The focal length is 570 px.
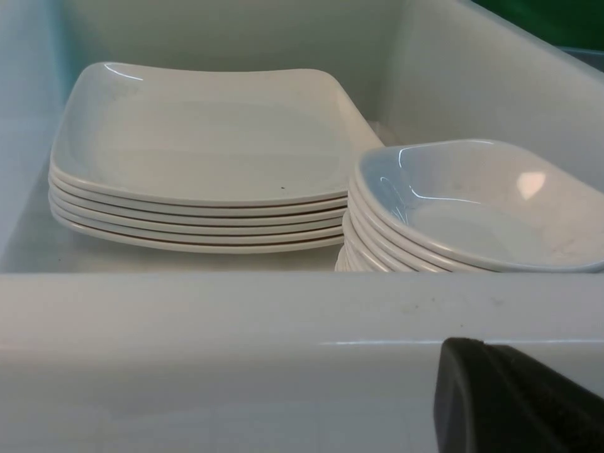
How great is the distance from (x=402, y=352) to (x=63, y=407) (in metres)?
0.071

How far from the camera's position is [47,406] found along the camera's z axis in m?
0.115

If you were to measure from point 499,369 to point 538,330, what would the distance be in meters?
0.034

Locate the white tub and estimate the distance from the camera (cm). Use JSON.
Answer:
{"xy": [180, 314], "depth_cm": 11.9}

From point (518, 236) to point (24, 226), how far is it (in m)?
0.322

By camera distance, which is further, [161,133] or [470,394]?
[161,133]

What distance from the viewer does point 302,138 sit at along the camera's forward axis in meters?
0.467

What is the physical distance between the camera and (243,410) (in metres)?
0.120

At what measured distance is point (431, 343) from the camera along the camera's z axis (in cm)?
12.2

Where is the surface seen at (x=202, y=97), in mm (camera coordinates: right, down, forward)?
(-89, -116, 507)

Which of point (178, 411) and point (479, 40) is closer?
point (178, 411)

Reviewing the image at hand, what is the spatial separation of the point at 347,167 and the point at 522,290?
0.970ft

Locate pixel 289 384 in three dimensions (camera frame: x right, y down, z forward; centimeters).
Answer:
(-0.3, 3.3, 11.8)

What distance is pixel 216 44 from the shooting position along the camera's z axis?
0.557 meters

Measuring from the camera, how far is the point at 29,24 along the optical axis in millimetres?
434

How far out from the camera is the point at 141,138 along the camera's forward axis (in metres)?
0.438

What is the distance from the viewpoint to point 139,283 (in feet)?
0.408

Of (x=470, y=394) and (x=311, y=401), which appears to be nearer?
(x=470, y=394)
